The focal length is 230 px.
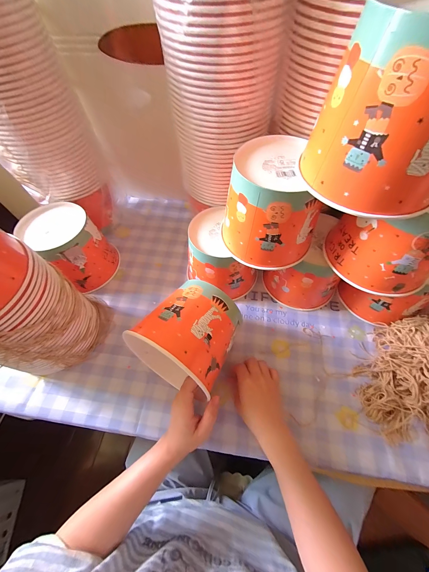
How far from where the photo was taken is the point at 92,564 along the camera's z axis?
26.9cm

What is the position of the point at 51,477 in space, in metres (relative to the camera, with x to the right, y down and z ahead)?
(-0.702, 0.823, 0.970)

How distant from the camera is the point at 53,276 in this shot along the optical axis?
35.4 cm

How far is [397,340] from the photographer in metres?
0.417

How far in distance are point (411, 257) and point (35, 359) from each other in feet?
1.816

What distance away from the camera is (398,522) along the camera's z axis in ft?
1.924

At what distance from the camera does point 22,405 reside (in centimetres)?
39.4

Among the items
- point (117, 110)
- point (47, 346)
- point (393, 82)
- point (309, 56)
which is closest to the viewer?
point (393, 82)

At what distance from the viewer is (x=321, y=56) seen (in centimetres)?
26.8

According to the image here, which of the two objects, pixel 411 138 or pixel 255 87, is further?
pixel 255 87

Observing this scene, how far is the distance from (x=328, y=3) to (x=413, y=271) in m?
0.320

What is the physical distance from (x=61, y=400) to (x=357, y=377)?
532 mm

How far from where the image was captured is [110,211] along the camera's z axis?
0.573 m

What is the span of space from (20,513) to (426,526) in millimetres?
1349

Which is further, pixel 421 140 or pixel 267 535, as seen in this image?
pixel 267 535

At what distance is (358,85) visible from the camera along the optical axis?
189mm

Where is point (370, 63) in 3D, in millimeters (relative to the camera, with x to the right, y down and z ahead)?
(122, -173, 176)

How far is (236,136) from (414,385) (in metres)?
0.483

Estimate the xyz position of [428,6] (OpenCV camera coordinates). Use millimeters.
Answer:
(181, -236, 191)

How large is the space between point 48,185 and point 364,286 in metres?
0.599

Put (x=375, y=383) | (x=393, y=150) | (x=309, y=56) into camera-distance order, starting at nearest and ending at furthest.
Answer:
(x=393, y=150) < (x=309, y=56) < (x=375, y=383)

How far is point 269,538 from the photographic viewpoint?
14.99 inches

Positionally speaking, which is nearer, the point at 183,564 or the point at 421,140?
the point at 421,140
